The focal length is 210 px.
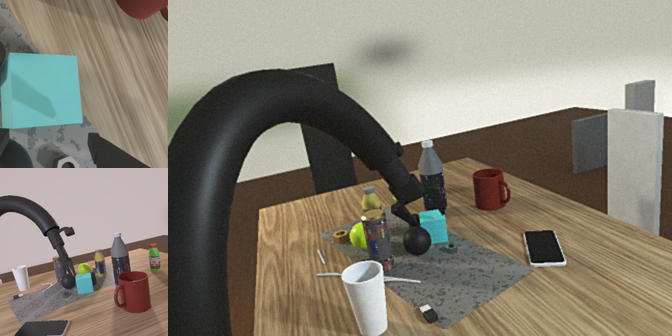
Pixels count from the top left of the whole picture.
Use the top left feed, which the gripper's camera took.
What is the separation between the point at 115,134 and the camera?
27.8cm

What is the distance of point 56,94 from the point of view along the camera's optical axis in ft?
0.593

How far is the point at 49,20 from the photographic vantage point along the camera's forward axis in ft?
0.859

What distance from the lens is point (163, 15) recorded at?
32.8cm

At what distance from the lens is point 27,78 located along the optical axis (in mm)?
170

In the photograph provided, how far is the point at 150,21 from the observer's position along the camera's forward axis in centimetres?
34.7

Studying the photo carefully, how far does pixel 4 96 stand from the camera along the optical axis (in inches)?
7.57

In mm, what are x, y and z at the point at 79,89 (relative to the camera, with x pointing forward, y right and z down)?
(192, -5, 5)

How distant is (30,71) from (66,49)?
0.101 meters

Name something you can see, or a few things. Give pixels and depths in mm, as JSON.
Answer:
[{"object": "block", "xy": [39, 90], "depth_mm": 174}]

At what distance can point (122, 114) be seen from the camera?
0.289 metres

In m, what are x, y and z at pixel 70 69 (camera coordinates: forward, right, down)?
(0.192, -0.012, -0.013)
